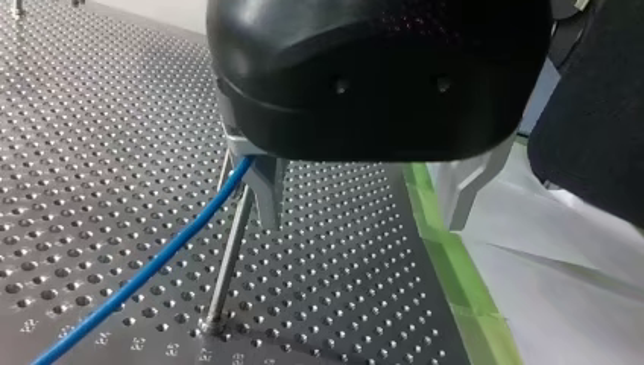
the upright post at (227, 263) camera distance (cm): 27
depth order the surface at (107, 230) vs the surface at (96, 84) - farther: surface at (96, 84)
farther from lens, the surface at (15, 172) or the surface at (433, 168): surface at (433, 168)
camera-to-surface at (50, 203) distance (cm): 35
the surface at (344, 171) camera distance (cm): 55
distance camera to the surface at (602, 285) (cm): 52
